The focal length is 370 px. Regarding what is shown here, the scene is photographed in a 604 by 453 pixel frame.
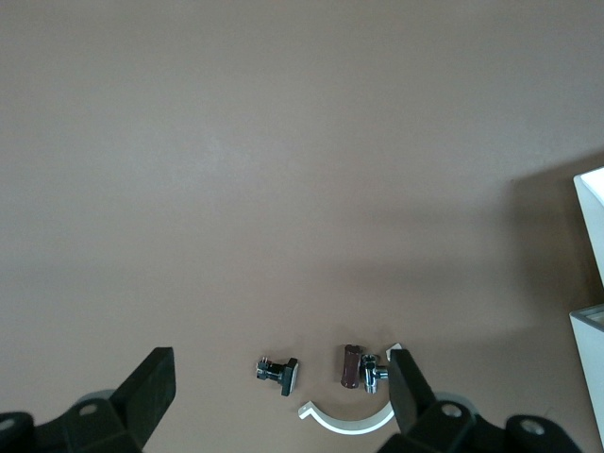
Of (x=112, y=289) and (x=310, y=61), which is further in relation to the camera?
(x=112, y=289)

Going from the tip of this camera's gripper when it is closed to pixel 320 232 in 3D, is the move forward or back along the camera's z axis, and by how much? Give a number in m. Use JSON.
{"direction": "forward", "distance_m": 0.407}

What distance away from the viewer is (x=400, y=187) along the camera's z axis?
21.96 inches

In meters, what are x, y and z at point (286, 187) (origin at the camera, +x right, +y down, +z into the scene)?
(-0.029, -0.067, 0.565)

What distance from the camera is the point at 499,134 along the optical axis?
1.781ft

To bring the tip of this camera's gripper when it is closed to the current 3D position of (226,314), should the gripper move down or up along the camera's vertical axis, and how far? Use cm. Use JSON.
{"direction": "down", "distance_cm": 7.4}

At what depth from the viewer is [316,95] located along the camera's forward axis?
547 millimetres

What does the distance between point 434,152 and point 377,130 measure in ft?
0.305

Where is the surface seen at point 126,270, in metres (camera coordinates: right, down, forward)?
(-0.289, 0.065, 0.591)

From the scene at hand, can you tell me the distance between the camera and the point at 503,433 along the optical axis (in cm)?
10.0

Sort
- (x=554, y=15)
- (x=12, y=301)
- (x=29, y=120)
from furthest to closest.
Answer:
(x=12, y=301)
(x=29, y=120)
(x=554, y=15)

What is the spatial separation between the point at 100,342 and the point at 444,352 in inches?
22.26

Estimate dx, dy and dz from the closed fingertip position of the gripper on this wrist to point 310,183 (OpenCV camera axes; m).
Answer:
(0.018, -0.134, 0.399)

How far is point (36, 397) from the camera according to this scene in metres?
0.622

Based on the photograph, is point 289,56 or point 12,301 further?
point 12,301

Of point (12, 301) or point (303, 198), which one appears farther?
point (12, 301)

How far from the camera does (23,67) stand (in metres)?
0.558

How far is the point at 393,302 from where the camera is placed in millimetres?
579

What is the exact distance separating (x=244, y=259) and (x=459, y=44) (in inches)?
17.86

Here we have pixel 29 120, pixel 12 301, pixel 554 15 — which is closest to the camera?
pixel 554 15

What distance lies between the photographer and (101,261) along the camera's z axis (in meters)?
0.591

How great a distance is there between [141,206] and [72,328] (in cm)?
24.2

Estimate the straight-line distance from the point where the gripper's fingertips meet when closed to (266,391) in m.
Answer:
0.488

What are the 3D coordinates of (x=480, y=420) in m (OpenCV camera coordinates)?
(0.055, 0.059, 0.113)

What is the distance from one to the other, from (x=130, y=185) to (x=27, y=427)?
20.90 inches

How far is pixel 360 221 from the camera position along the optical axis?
56.6cm

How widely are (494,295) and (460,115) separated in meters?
0.283
